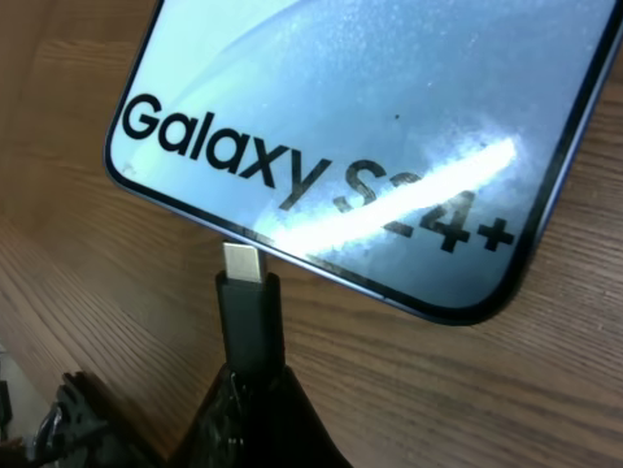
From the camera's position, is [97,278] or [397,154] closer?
[397,154]

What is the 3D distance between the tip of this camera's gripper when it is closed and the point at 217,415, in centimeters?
2.9

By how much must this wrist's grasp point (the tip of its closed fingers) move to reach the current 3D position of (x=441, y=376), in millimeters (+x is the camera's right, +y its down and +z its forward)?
(86, 50, 163)

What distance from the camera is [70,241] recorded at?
1.587 ft

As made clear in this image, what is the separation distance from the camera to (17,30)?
606 mm

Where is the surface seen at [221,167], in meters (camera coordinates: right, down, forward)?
(-0.019, -0.014, 0.088)

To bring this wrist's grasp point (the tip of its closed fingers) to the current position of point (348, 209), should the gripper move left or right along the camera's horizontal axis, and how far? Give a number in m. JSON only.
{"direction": "right", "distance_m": 0.017}

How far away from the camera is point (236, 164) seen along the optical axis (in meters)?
0.087

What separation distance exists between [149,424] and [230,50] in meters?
0.371

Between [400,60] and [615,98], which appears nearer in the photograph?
[400,60]

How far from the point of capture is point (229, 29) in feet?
0.292

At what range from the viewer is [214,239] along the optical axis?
36.6cm

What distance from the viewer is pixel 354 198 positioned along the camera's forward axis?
7.9 cm

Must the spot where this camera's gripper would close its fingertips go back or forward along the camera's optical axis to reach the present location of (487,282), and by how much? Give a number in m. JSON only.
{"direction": "back", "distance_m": 0.024}

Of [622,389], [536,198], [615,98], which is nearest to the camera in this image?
[536,198]

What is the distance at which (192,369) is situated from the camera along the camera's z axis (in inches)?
13.86

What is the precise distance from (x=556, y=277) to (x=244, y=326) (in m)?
0.212

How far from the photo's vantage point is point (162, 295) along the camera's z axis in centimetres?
38.6

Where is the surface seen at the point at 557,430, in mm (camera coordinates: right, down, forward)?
(124, 100, 227)

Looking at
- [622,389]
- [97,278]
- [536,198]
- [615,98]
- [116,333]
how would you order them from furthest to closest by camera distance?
[97,278], [116,333], [615,98], [622,389], [536,198]

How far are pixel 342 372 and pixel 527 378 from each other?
109 millimetres

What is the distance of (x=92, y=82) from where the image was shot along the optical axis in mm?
524

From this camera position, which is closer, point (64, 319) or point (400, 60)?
point (400, 60)

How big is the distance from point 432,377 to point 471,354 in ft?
0.088

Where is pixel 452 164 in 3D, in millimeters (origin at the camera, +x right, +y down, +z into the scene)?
(23, -12, 74)

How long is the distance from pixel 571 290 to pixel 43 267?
0.550 metres
